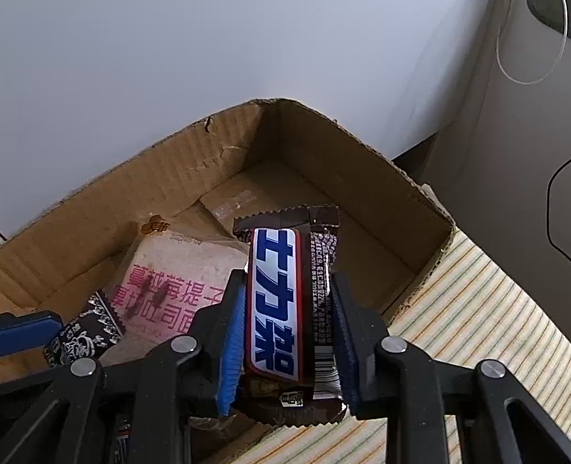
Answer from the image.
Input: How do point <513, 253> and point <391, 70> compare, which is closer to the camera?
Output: point <391, 70>
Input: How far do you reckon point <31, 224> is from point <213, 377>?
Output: 17.5 cm
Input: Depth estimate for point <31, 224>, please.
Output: 16.7 cm
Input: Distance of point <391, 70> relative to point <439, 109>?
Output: 17.8 cm
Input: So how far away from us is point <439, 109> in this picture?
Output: 43.5 cm
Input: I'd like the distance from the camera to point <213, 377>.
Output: 7.2 cm
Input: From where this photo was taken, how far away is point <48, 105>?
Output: 14.0 cm
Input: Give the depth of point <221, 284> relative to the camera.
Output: 16.4 cm
